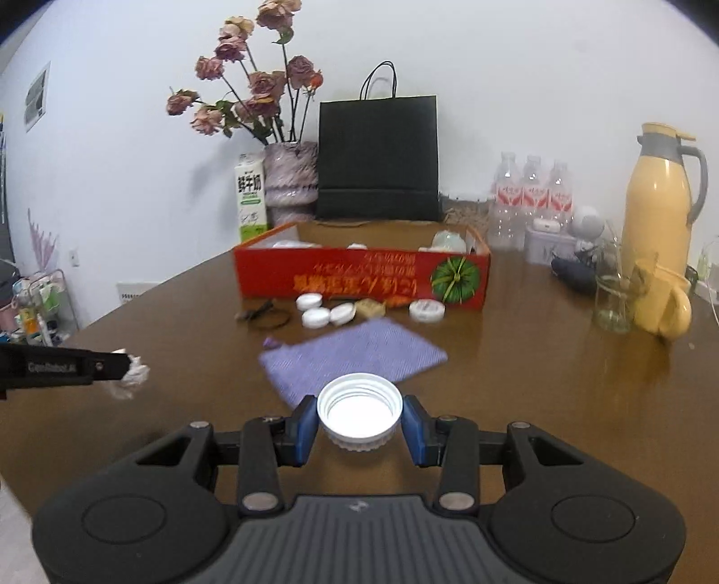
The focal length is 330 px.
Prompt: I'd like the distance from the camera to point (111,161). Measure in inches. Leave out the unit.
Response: 35.0

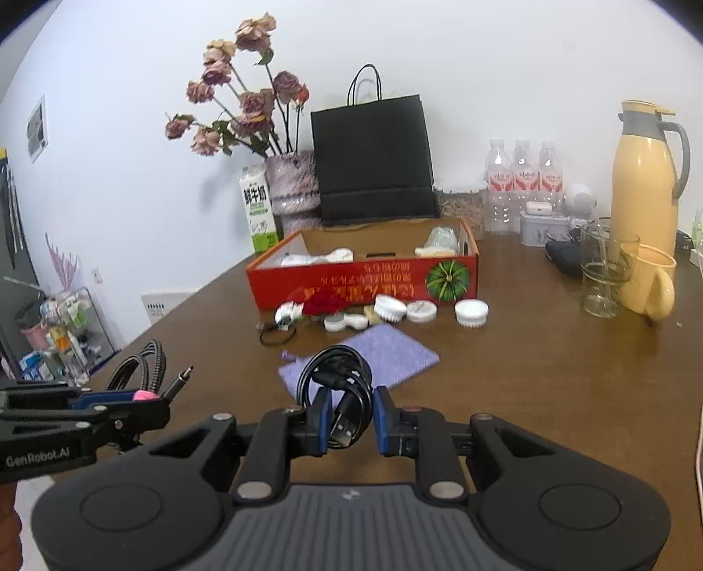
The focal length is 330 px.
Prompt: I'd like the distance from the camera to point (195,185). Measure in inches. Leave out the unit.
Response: 35.8

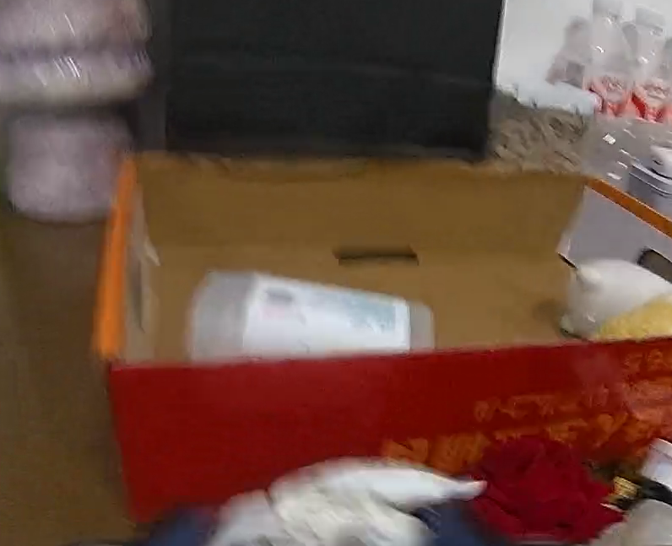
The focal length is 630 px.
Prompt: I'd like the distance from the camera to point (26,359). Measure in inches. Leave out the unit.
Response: 11.3

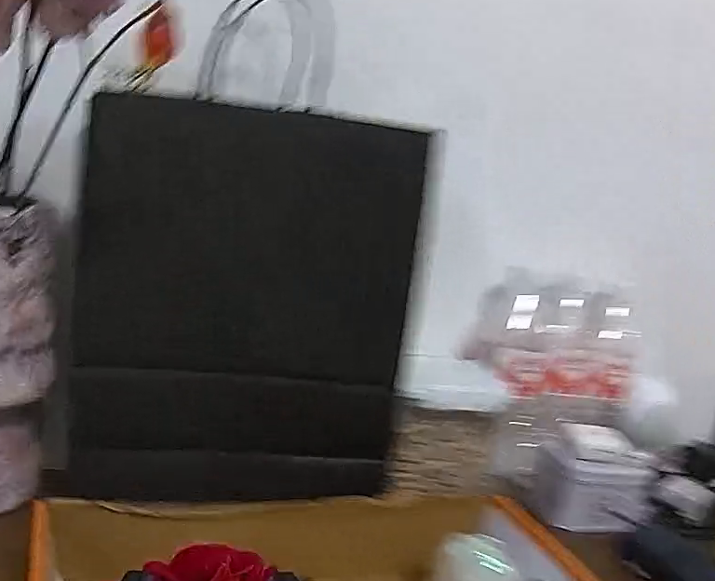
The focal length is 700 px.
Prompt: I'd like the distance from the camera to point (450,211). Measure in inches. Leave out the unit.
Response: 25.8

